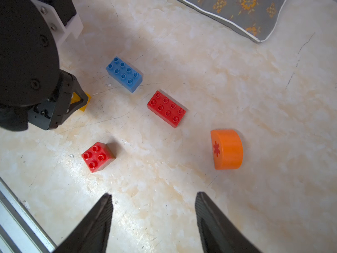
Longest side of the blue brick near <123, 74> — how long? Answer in centimeters. Round it.
=> ~7 cm
How far into the scene is the table near <233, 76>, counting from the camera? Answer in centimeters. Round it.
=> ~28 cm
Could a parallel gripper set to 7 cm close around the blue brick near <123, 74>? Write 1 for yes and 0 for no.
=> 1
Of the long red brick near <166, 108> and the small red square near <98, 156>, which sits deeper in the scene?
=> the long red brick
